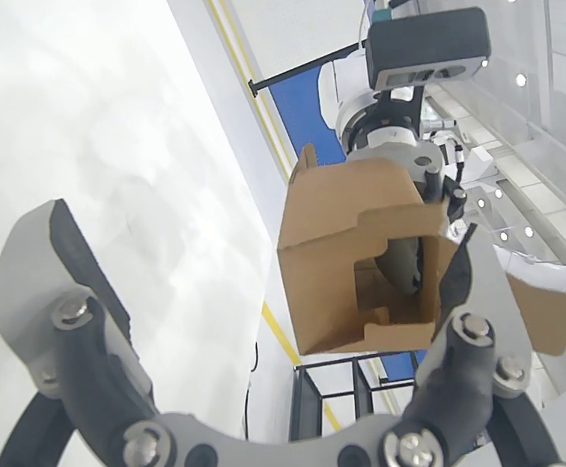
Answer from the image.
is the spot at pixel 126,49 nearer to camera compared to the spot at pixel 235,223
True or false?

true

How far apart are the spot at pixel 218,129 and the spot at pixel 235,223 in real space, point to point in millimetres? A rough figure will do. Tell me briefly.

About 168 mm apart.

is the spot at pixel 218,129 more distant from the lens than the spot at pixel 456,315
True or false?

true

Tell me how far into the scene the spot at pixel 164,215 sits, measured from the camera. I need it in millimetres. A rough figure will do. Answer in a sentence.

Its depth is about 414 mm.

